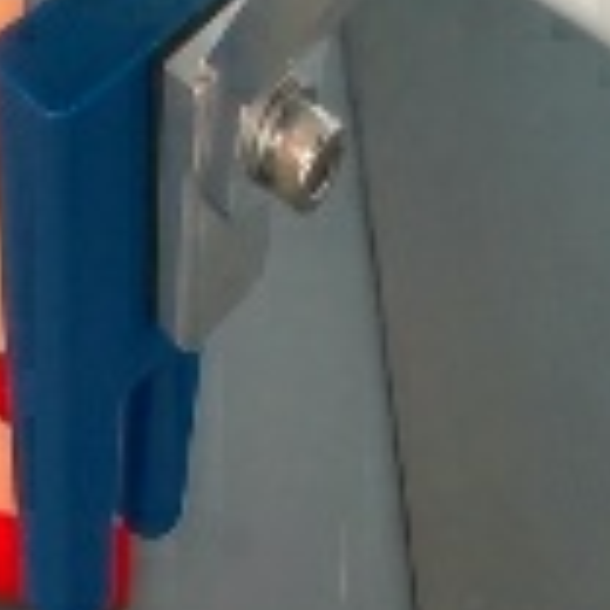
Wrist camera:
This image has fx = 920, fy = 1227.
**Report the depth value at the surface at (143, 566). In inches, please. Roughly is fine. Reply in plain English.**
The distance from the camera to the surface at (143, 566) is 14 inches.

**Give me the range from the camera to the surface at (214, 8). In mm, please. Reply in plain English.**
From where the picture was taken, the surface at (214, 8) is about 122 millimeters away.

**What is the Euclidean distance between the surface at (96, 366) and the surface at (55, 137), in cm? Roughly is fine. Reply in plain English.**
In the real scene, the surface at (96, 366) and the surface at (55, 137) are separated by 3 centimeters, point to point.

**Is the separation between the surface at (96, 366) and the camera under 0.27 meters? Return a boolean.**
true

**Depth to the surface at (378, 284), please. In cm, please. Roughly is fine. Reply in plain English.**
Along the camera's viewing axis, the surface at (378, 284) is 46 centimeters out.

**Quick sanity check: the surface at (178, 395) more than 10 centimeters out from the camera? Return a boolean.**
true

